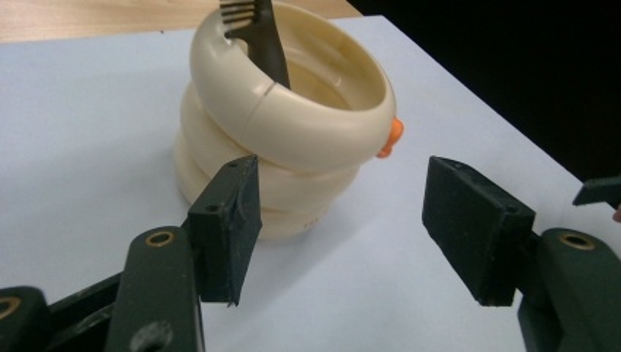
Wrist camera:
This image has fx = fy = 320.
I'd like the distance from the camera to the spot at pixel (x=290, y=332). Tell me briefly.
16.6 cm or so.
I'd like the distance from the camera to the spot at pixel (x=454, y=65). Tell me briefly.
113.4 cm or so.
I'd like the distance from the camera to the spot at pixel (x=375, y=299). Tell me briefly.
19.9 cm or so.
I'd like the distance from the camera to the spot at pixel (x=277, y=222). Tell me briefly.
17.2 cm or so.
